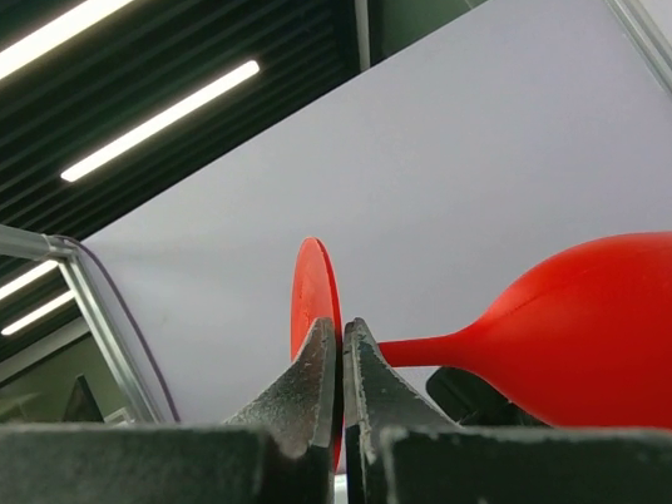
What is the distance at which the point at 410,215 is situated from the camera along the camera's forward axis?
2.933 ft

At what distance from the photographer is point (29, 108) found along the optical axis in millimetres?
2282

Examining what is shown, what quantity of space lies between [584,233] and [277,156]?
0.521 meters

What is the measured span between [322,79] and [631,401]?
11.106ft

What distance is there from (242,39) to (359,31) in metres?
0.630

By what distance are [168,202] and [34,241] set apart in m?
0.215

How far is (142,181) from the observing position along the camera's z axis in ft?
10.762

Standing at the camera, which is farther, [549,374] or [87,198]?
[87,198]

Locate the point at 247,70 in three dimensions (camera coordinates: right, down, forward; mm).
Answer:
(-448, -922, 2795)

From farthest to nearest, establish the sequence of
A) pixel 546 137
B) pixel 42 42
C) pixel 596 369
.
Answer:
pixel 42 42 → pixel 546 137 → pixel 596 369

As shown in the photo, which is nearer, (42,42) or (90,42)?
(42,42)

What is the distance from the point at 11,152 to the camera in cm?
244.7

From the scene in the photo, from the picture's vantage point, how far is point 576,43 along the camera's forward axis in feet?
2.934

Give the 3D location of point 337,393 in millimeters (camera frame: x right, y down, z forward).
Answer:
(0, 27, 101)

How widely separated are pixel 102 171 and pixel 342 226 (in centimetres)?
243.8

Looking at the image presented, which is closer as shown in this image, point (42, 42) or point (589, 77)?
point (589, 77)

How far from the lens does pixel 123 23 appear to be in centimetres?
213.5

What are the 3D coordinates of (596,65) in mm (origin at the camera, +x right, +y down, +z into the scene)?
(429, -306, 887)

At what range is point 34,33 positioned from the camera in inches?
75.78

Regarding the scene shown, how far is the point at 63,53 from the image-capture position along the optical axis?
2.114 meters

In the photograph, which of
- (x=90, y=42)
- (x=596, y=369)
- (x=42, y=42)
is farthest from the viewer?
(x=90, y=42)

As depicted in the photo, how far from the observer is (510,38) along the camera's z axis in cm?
90.8

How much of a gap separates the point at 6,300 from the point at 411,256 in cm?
392.5
